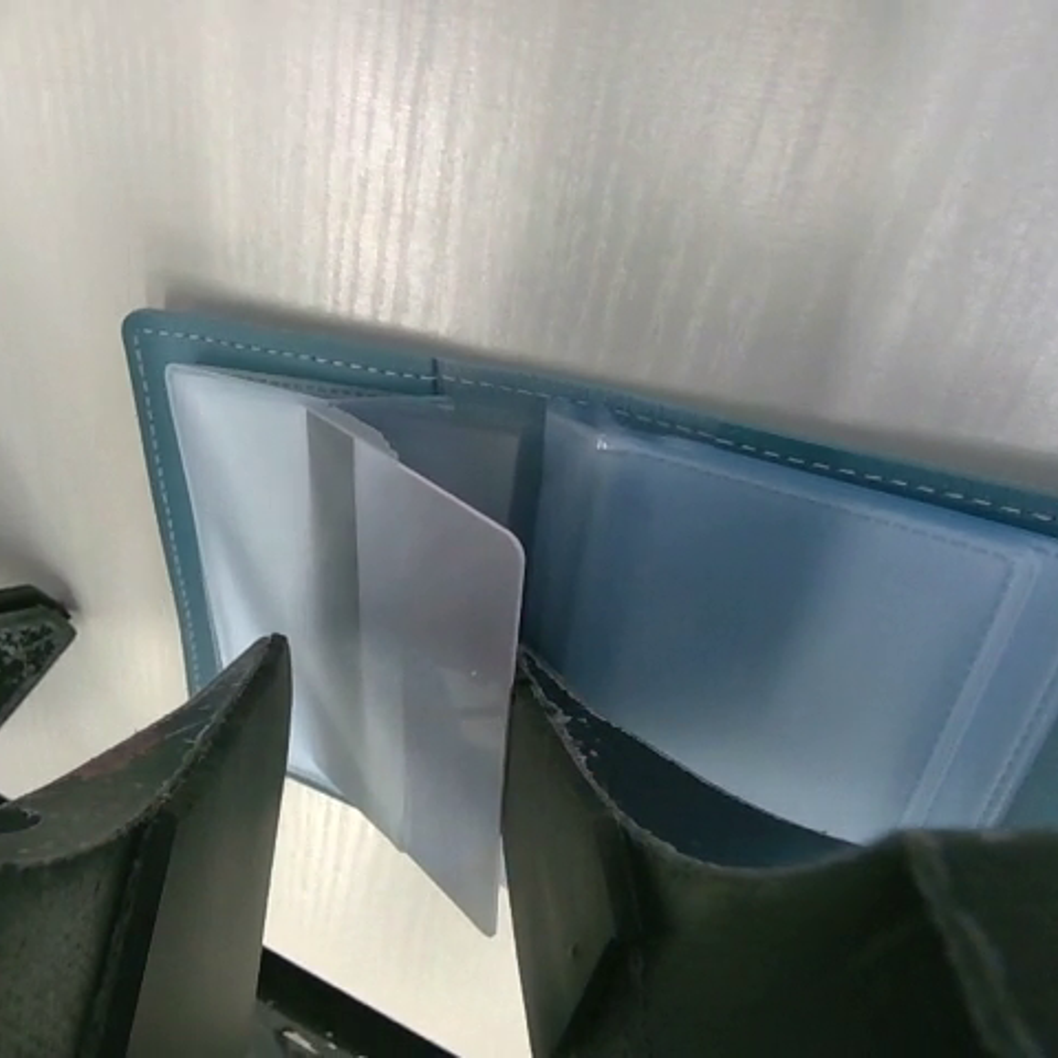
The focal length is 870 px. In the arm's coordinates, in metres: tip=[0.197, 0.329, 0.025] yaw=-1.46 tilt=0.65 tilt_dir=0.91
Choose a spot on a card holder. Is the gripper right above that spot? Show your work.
Card holder: pixel (765, 618)
Spot straight below the gripper: (390, 653)
Gap right in the picture ≈ 0.057 m
Gap up in the picture ≈ 0.019 m
Picture right, in the arm's axes = (cos(yaw), sin(yaw)) = (cos(-1.46), sin(-1.46)) = (0.111, -0.994)
Picture up, in the arm's axes = (-sin(yaw), cos(yaw)) = (0.994, 0.111)
Move = gap right * picture right + gap up * picture up = 0.057 * (0.111, -0.994) + 0.019 * (0.994, 0.111) = (0.025, -0.055) m
Target = tip + move = (0.197, 0.329) + (0.025, -0.055) = (0.222, 0.274) m
Length of the move = sqrt(0.025^2 + (-0.055)^2) = 0.060 m
Lined up (within 0.02 m)? 0.060 >= 0.02, so no
